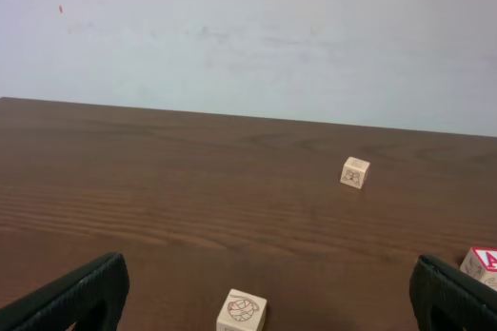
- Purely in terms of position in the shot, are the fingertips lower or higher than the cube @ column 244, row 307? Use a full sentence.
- The fingertips are higher in the shot.
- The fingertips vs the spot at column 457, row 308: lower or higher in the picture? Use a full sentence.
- In the picture, the fingertips appear higher than the spot at column 457, row 308.
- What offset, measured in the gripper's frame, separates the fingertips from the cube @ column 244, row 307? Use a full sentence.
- Expressed in the hand's own frame, the displacement to the cube @ column 244, row 307 is 1.7 cm left, 13.2 cm down and 9.1 cm forward.
